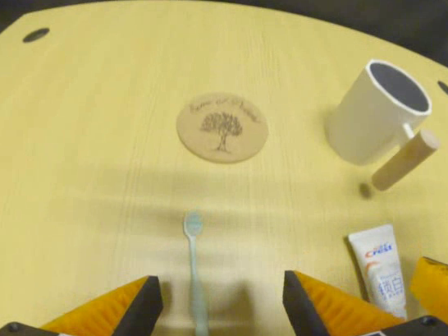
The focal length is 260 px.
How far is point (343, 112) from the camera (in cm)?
25.0
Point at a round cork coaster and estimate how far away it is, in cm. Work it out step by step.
Pixel: (220, 122)
Edge pixels: (177, 127), (267, 127)
Apparent span = 267 - 177 = 90 px
True span ≈ 9.5 cm
Depth = focal length × true span / apparent span = 260 × 9.5 / 90 = 27.4 cm
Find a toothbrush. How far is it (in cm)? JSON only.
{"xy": [191, 223], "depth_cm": 21.4}
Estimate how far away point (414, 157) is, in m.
0.188
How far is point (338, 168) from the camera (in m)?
0.265
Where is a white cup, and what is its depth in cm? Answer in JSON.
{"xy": [373, 122], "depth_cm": 21.7}
